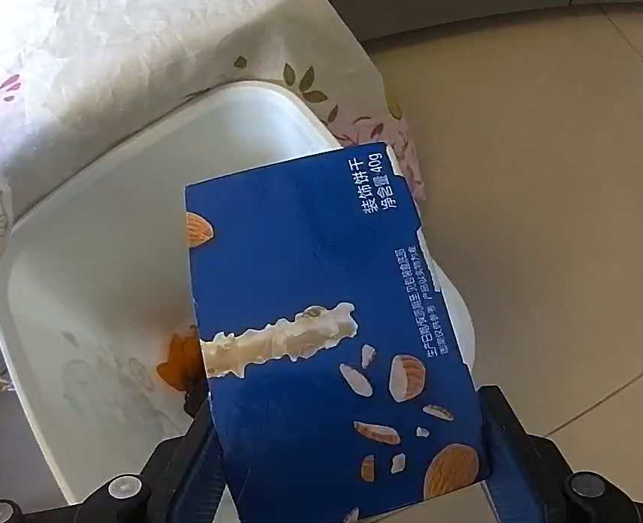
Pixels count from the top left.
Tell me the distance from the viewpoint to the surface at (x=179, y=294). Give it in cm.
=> About 41.6 cm.
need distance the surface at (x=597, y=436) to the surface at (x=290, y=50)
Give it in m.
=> About 0.484 m.
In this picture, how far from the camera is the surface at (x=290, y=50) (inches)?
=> About 9.8 in.
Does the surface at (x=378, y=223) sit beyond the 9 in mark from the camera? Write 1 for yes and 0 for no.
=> 0
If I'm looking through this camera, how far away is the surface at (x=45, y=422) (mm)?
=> About 205 mm.
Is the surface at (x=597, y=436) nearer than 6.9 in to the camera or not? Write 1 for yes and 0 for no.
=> 0
